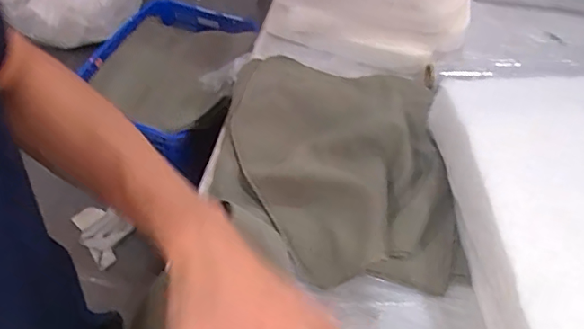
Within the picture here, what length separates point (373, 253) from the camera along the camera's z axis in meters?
0.814

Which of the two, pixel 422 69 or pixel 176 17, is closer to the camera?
pixel 422 69

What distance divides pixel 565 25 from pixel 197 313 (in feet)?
4.393

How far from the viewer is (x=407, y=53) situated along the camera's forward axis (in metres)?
1.214

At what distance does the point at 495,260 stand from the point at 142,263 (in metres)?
1.162

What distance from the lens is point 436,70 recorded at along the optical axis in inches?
47.44

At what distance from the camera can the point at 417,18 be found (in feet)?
3.785

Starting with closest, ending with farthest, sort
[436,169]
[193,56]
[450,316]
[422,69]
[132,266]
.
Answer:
1. [450,316]
2. [436,169]
3. [422,69]
4. [132,266]
5. [193,56]

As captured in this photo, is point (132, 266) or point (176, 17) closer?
point (132, 266)

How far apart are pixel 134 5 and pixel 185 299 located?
7.624 ft

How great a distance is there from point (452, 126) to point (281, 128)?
1.136ft

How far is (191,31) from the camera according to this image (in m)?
1.883

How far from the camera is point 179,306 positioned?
344mm

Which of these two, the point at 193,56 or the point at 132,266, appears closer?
the point at 132,266

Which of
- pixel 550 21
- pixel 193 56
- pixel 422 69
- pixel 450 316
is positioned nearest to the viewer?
pixel 450 316

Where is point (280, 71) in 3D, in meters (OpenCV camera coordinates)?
(-0.025, -0.211, 1.165)

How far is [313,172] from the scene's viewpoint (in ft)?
3.124

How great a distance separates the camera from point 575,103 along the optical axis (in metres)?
0.947

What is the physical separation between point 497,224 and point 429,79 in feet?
1.775

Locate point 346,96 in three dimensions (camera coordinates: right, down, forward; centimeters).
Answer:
(11.5, -14.4, 108.9)

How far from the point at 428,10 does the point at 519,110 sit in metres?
0.340

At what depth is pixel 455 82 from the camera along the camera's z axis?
3.380 ft

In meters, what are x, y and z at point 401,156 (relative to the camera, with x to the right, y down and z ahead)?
(0.208, -0.015, 0.979)
